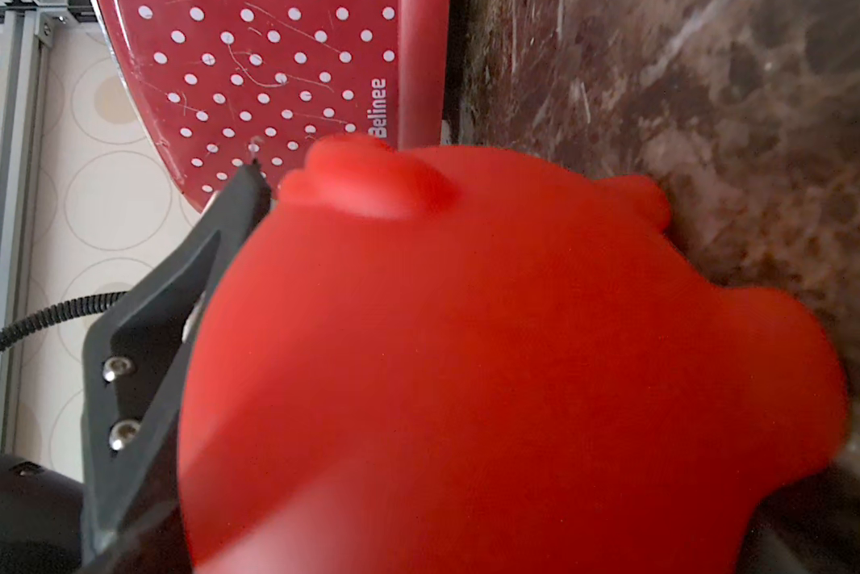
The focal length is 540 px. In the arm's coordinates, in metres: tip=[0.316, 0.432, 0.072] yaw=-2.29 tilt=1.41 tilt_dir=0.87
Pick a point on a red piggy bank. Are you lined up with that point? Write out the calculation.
Red piggy bank: pixel (397, 458)
Going straight down, the gripper lands at: (749, 481)
Error right in the picture ≈ 0.008 m (as if seen from straight overhead; perspective puts the point's pixel left of the landing spot)
Error up in the picture ≈ 0.027 m
Picture right, in the arm's axes = (cos(yaw), sin(yaw)) = (cos(-2.29), sin(-2.29)) = (-0.659, -0.752)
Picture up, in the arm's axes = (-sin(yaw), cos(yaw)) = (0.752, -0.659)
Move = error right × picture right + error up × picture up = 0.008 × (-0.659, -0.752) + 0.027 × (0.752, -0.659) = (0.015, -0.024) m
New position = tip + move = (0.316, 0.432) + (0.015, -0.024) = (0.331, 0.408) m
Length of the move = √(0.015² + (-0.024)²) = 0.028 m
Lined up (within 0.02 m)? 0.028 ≥ 0.02, so no
